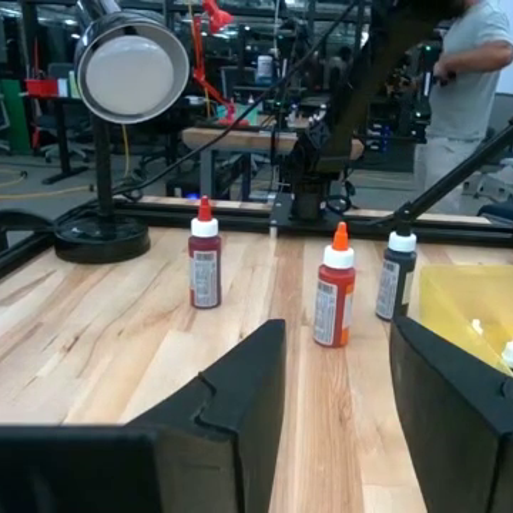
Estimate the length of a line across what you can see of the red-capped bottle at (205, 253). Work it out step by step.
Real span ≈ 12.0 cm
Opposite edges: (205, 197), (205, 308)
Span in pixels = 308 − 197 = 111 px
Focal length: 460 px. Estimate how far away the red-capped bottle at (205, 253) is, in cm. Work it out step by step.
Depth = focal length × real span ÷ span in pixels = 460 × 12.0 ÷ 111 = 49.7 cm
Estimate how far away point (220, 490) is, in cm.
5.2
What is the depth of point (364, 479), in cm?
30.0
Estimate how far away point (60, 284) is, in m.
0.539
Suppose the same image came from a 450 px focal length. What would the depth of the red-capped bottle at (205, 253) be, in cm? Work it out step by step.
Depth = focal length × real span ÷ span in pixels = 450 × 12.0 ÷ 111 = 48.6 cm
